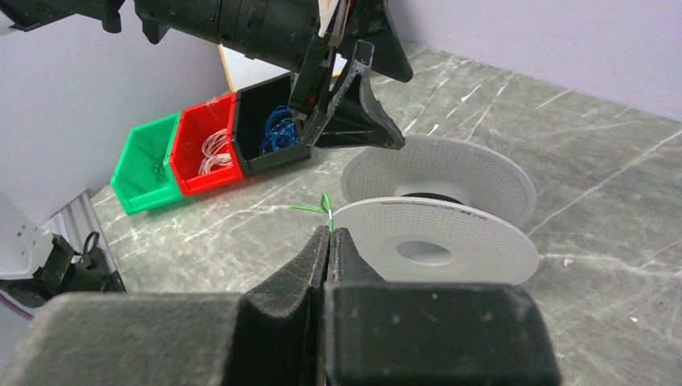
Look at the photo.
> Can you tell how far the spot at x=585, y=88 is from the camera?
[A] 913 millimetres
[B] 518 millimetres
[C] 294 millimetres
B
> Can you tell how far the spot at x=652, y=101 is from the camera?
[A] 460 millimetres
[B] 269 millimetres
A
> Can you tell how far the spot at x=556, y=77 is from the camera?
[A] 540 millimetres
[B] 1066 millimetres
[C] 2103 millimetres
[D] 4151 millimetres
A
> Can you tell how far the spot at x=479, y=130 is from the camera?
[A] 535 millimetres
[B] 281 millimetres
A
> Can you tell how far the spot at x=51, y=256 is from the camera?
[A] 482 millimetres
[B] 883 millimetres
A
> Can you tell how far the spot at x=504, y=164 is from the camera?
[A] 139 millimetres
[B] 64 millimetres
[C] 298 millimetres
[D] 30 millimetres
C
